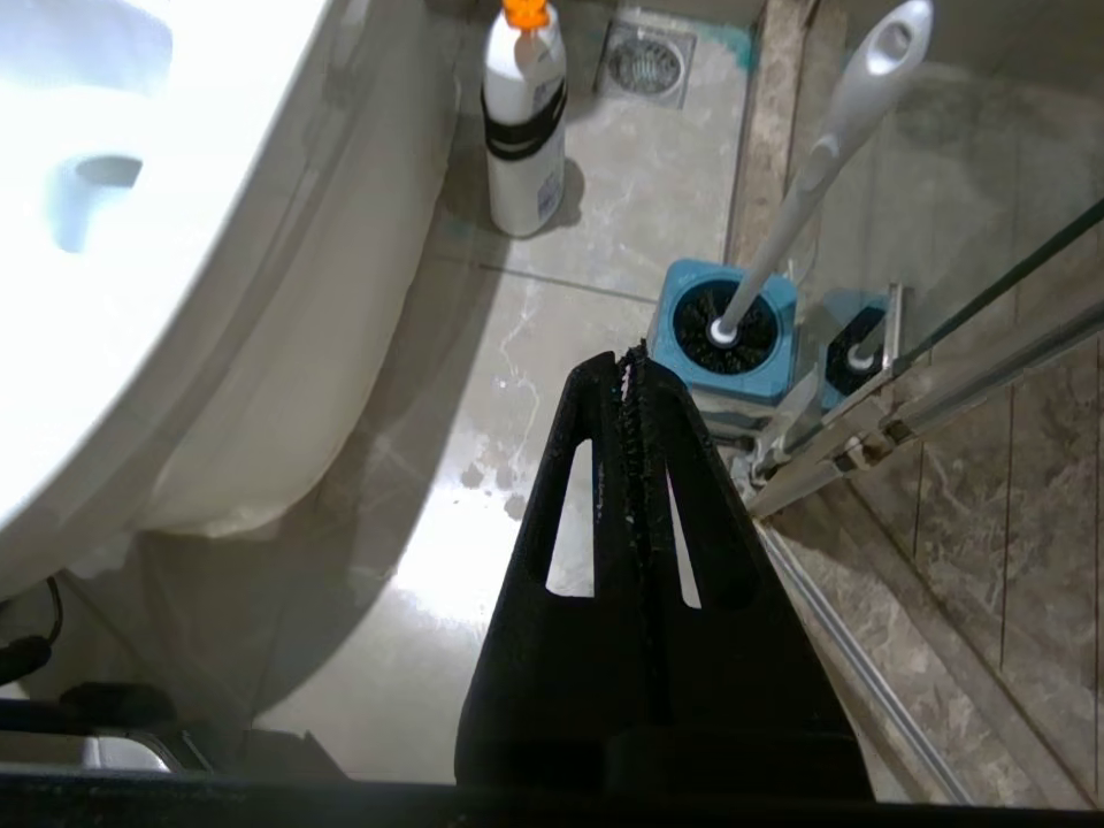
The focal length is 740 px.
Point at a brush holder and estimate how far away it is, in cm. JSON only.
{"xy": [729, 346], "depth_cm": 55.3}
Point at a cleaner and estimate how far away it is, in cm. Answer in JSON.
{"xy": [521, 125], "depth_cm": 58.6}
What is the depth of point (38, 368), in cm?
28.8
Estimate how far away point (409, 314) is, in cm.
72.2
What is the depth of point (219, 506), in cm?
59.4
